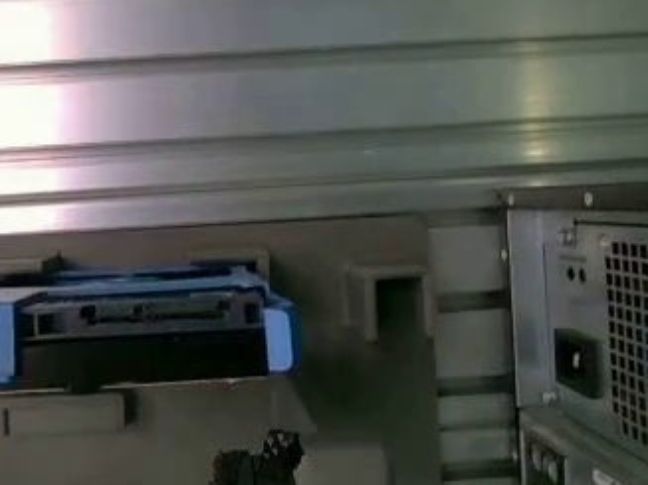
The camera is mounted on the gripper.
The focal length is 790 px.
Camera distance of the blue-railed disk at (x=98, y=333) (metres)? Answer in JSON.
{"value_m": 0.209}
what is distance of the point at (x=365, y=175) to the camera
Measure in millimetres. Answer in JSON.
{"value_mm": 375}
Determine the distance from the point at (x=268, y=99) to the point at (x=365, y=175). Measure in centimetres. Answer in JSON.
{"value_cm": 5.8}
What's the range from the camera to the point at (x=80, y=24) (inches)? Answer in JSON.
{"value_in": 13.7}
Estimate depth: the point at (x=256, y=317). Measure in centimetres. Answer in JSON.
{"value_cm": 21.5}
